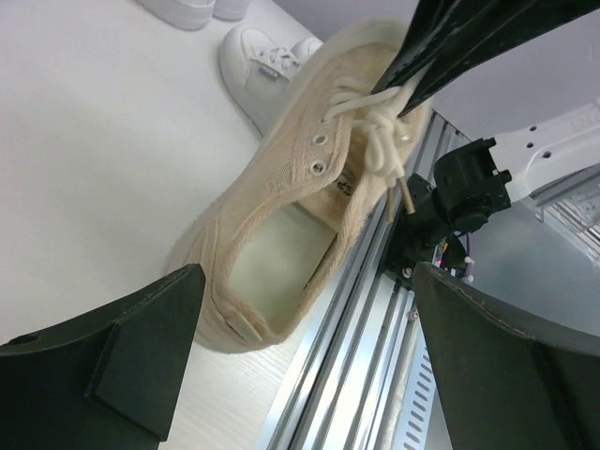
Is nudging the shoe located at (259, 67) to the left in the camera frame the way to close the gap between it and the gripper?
no
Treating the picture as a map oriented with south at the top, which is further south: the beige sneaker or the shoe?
the shoe
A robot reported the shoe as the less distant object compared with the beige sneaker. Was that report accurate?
no
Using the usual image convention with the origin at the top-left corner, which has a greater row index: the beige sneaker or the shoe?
the beige sneaker
